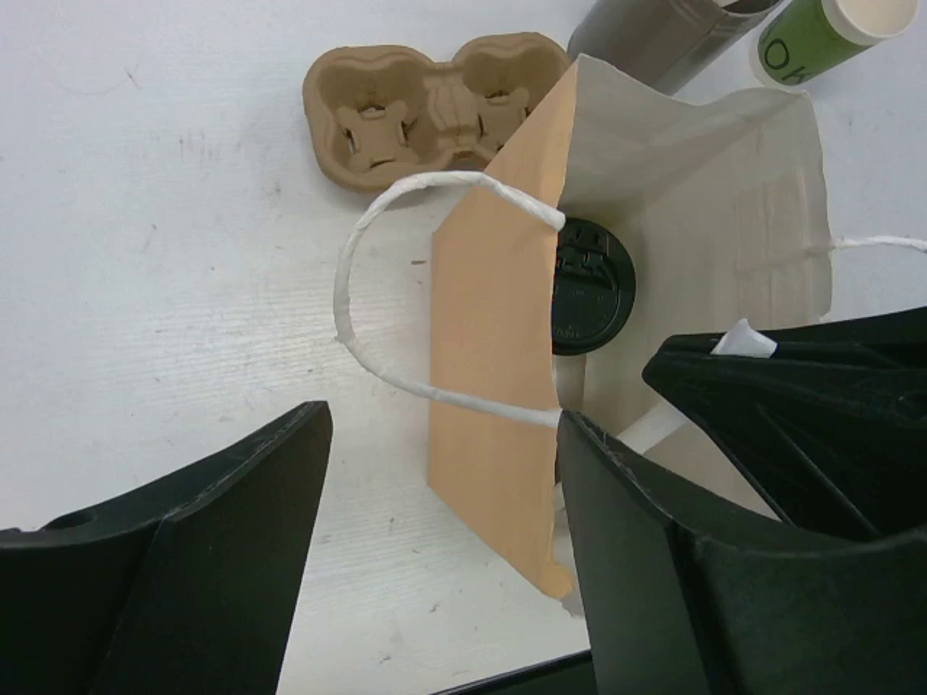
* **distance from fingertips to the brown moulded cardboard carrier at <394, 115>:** 37.6 centimeters
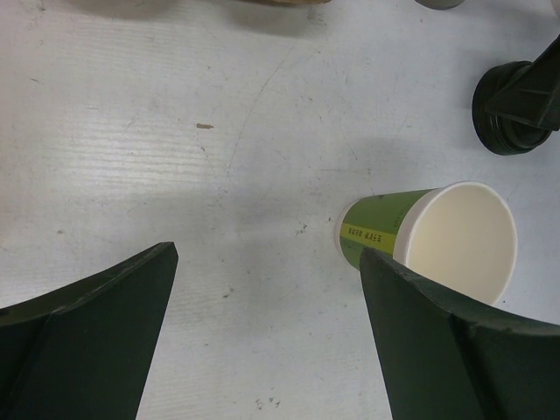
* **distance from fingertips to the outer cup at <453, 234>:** 15.9 centimeters
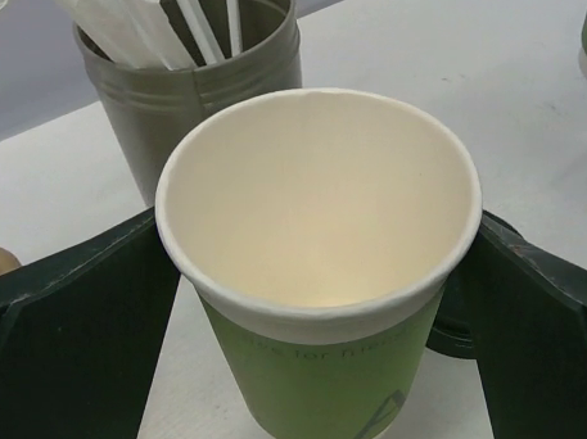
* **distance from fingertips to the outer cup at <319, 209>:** 2.8 centimeters
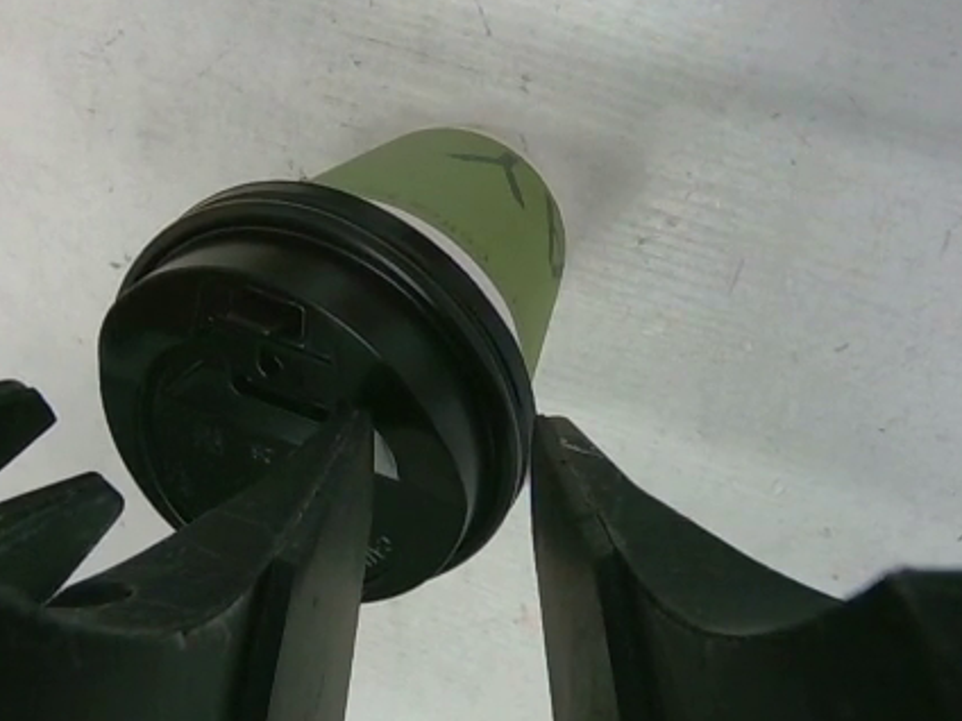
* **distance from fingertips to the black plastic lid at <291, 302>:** 3.4 centimeters
